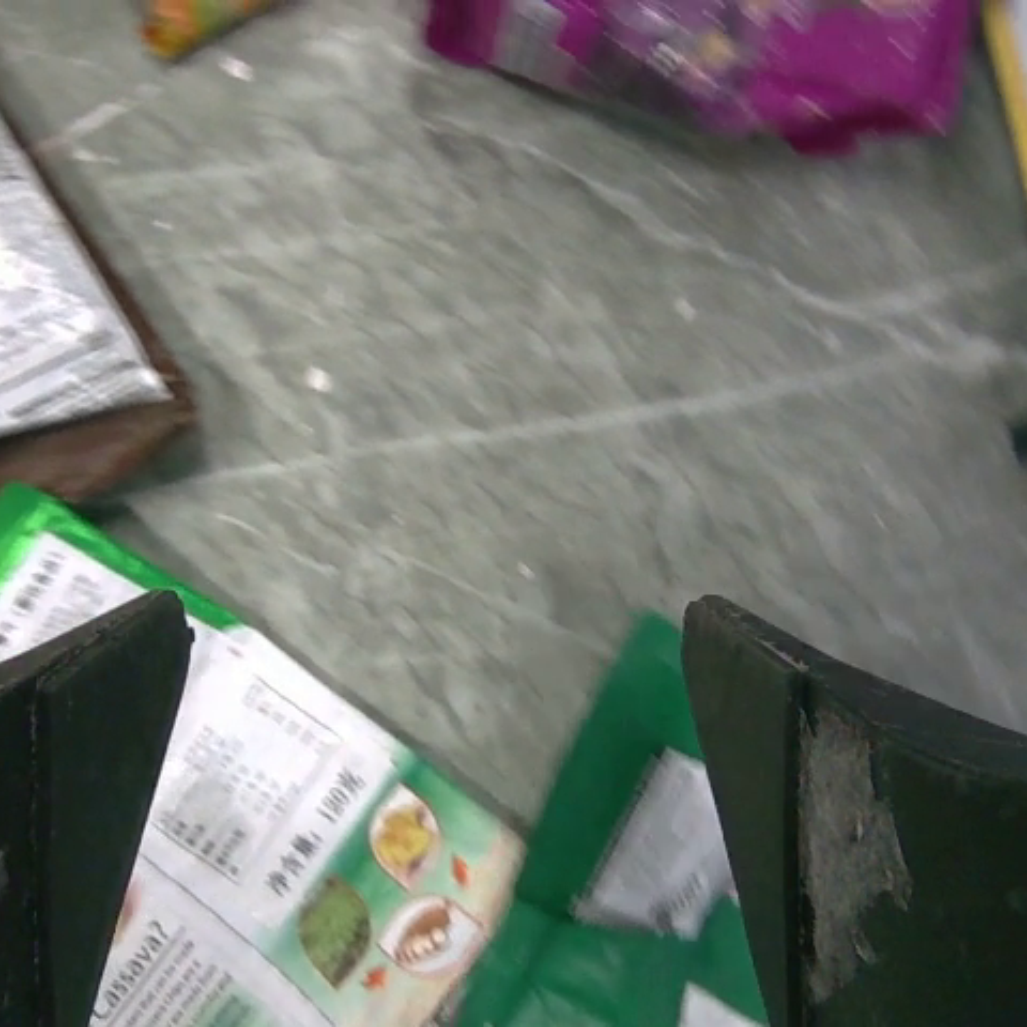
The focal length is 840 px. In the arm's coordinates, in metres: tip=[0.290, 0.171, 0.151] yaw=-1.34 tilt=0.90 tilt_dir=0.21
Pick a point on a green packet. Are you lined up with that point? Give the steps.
Green packet: pixel (317, 882)
Where the gripper would land if it went straight down: (443, 562)
Error right in the image ≈ -0.041 m
Error up in the image ≈ -0.109 m
Image right, in the arm's axes = (cos(yaw), sin(yaw)) = (cos(-1.34), sin(-1.34)) = (0.229, -0.973)
Image up, in the arm's axes = (-sin(yaw), cos(yaw)) = (0.973, 0.229)
Move = error right × image right + error up × image up = -0.041 × (0.229, -0.973) + (-0.109) × (0.973, 0.229) = (-0.115, 0.015) m
Target = tip + move = (0.290, 0.171) + (-0.115, 0.015) = (0.175, 0.186) m
Distance to move = √((-0.115)² + 0.015²) = 0.116 m
Lined up (within 0.02 m)? 0.116 ≥ 0.02, so no
